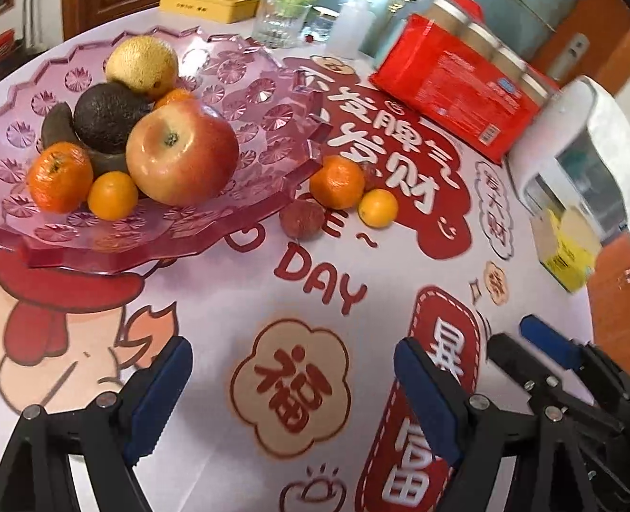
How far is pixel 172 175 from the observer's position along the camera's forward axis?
14.3 centimetres

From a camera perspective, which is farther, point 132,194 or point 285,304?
point 285,304

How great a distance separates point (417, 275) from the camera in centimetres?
25.8

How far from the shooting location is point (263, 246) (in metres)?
0.214

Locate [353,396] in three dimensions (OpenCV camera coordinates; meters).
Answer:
(0.029, 0.097, 0.185)

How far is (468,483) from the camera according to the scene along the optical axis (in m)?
0.044

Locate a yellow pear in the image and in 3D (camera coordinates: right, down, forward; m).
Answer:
[142,62], at (-0.129, -0.152, 0.161)

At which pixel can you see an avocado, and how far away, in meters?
(110, 116), 0.160 meters

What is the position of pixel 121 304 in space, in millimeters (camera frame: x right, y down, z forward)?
(-122, 31, 156)

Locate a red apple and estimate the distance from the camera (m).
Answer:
(182, 152), 0.141 m

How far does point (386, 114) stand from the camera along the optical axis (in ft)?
1.273

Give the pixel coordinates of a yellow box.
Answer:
(569, 244)

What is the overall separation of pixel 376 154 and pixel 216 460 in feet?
1.088

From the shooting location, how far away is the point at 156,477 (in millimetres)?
115

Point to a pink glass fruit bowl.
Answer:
(53, 231)

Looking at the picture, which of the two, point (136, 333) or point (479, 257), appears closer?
point (136, 333)

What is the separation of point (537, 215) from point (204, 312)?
0.559 m

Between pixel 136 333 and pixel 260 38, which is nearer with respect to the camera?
pixel 136 333

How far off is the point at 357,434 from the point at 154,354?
144mm

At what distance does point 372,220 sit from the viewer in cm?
24.7

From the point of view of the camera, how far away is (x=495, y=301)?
0.953 feet

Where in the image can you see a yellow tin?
[208, 2]

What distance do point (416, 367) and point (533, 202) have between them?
1.730 feet
